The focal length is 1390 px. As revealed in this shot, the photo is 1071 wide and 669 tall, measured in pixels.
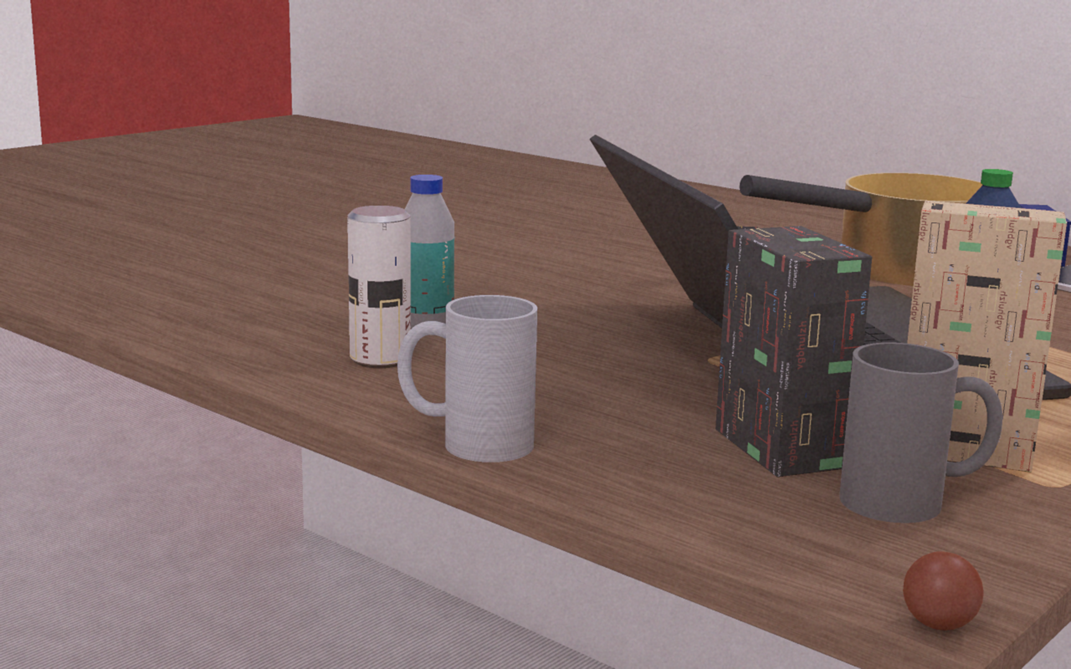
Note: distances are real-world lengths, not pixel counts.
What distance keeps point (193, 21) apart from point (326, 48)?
9.194 ft

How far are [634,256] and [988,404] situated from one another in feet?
2.36

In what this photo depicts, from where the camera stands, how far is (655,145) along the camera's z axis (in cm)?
209.4

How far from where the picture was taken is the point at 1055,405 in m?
1.15

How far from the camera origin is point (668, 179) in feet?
3.71

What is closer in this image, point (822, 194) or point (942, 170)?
point (822, 194)

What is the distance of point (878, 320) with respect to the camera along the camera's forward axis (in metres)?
1.33

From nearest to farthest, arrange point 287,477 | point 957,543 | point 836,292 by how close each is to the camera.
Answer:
point 957,543, point 836,292, point 287,477

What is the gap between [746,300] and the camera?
1.01 m

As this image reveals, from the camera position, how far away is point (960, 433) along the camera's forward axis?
101.5 centimetres

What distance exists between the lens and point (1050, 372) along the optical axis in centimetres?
119.3

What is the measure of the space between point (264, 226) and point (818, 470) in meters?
0.93

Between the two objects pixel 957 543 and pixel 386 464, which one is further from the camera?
pixel 386 464

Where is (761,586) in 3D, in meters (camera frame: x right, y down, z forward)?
(0.135, 0.151, 0.829)

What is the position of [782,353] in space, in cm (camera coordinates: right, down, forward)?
(17.2, 1.3, 96.5)

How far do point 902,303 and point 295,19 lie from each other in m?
1.53

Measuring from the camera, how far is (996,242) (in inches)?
38.20
